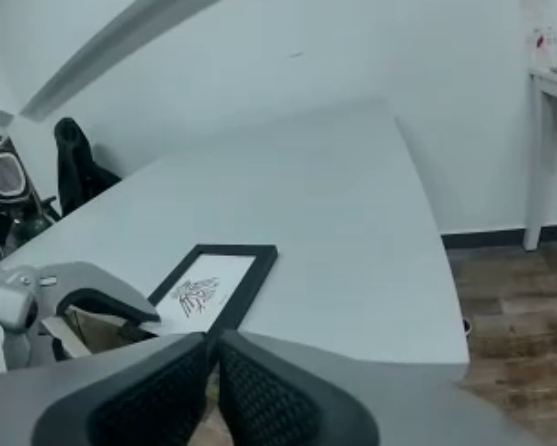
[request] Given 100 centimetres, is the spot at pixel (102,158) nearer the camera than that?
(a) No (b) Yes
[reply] (a)
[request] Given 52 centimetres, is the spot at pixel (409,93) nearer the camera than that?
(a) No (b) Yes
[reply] (a)
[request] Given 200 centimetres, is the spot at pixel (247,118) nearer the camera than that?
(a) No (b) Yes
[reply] (b)
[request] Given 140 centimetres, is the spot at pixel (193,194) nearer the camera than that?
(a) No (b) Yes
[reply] (b)
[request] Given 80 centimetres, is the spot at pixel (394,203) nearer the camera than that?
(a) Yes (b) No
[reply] (a)
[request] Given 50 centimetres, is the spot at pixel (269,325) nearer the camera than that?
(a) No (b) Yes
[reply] (b)
